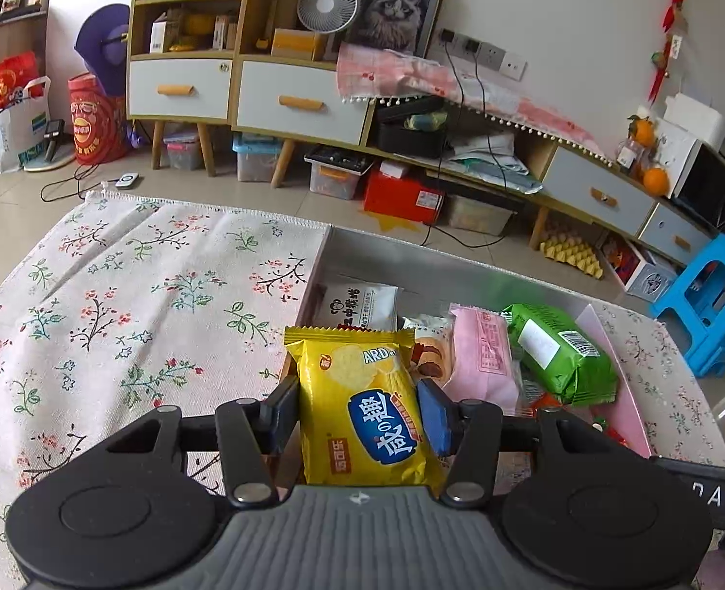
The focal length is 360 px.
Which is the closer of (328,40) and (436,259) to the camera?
(436,259)

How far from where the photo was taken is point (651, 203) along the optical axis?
2.991 feet

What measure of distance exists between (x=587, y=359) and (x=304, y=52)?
0.93 m

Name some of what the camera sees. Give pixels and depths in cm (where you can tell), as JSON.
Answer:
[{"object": "floral rug", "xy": [119, 303], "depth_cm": 22.1}, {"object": "blue plastic stool", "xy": [706, 303]}, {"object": "yellow cracker packet", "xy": [362, 400], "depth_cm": 14.0}, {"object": "pink snack box", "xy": [632, 421], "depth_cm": 19.9}]

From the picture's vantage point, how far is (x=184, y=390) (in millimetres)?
188

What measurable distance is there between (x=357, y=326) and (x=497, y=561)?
0.18 meters

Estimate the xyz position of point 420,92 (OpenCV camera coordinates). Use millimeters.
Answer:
(150, -524, 821)

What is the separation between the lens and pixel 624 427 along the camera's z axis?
20.4 centimetres

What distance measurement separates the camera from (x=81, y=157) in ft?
3.13

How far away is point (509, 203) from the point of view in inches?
40.08

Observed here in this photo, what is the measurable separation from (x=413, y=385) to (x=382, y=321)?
8.1 centimetres

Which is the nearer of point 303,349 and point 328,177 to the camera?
point 303,349

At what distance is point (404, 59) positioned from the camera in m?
0.83

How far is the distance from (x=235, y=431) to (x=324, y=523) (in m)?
0.04

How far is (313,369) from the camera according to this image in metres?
0.14

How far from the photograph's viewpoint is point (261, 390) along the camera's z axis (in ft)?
0.67

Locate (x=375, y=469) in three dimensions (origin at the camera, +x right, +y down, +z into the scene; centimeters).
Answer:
(0.5, 6.3, 12.1)

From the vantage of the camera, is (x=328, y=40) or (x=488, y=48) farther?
(x=488, y=48)
